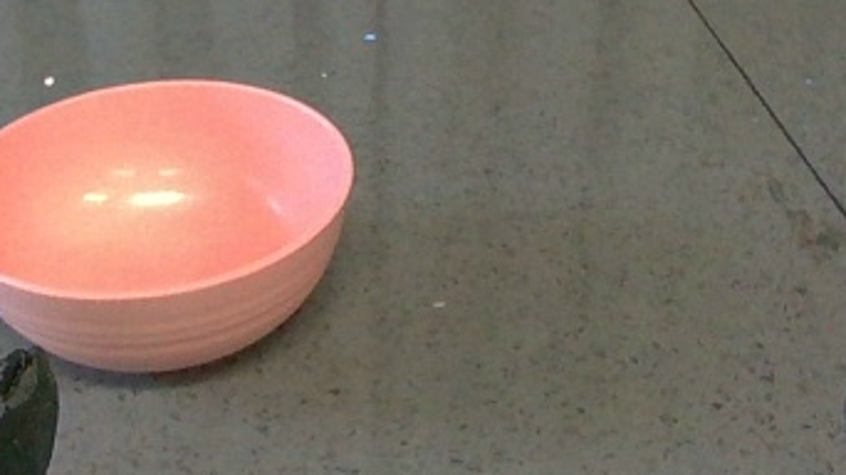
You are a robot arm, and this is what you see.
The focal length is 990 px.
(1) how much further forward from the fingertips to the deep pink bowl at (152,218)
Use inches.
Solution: 9.8 in.
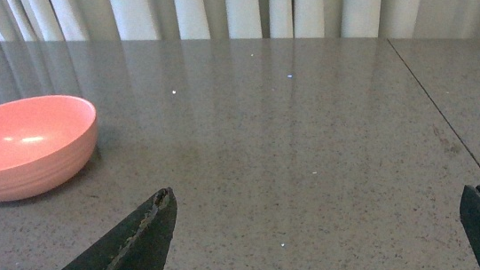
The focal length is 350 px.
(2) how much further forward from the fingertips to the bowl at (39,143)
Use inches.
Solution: 9.1 in.
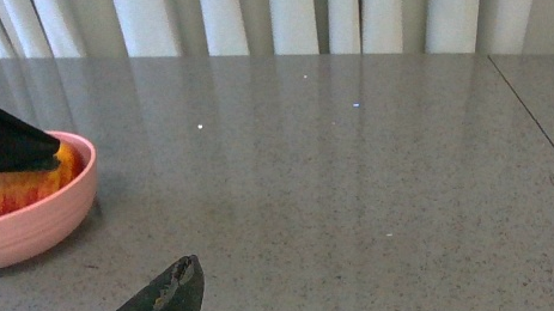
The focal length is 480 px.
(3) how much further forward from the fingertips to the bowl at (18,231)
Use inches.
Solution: 5.8 in.
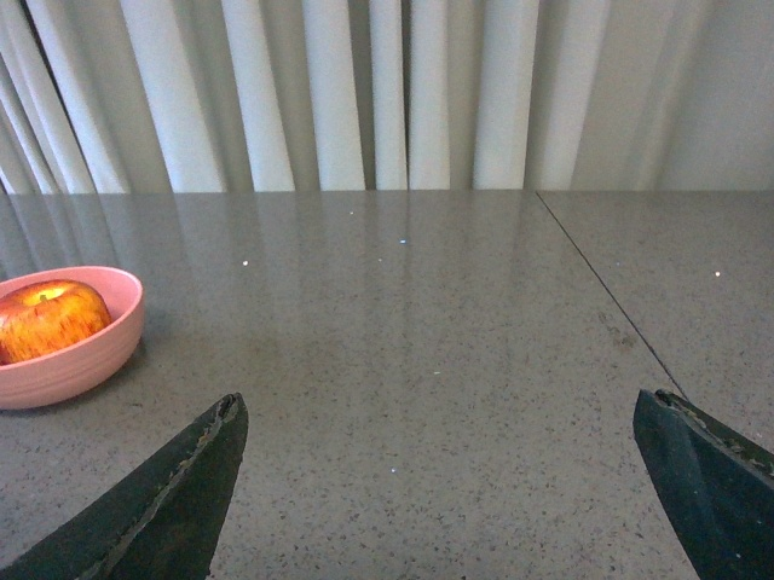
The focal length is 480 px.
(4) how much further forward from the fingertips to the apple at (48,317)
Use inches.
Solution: 7.3 in.
